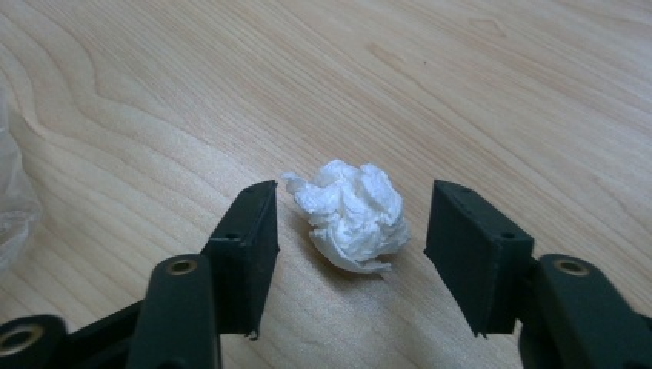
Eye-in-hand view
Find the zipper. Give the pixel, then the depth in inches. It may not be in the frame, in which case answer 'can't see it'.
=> can't see it
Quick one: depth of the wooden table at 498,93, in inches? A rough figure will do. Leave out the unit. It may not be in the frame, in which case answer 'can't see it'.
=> 6
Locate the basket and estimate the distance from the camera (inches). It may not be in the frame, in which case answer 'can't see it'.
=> can't see it
